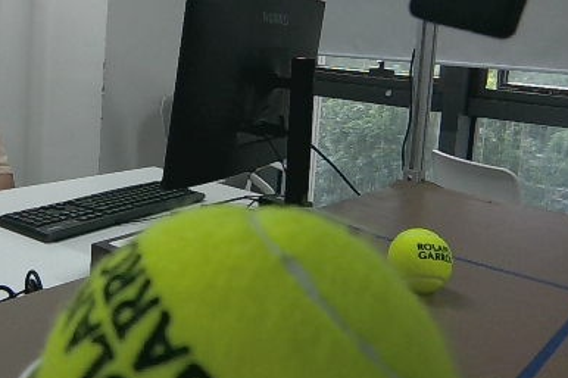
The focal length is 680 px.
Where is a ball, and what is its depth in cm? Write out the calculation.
Pixel: (239, 328)
Edge pixels: (53, 326), (436, 326)
Size in pixels = 436 - 53 = 383 px
Real size ~ 5.9 cm
Distance from the camera = focal length * real size / size in pixels = 680 * 5.9 / 383 = 10.5 cm
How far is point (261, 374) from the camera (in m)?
0.095
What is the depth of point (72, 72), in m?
2.455
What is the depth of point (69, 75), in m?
2.466
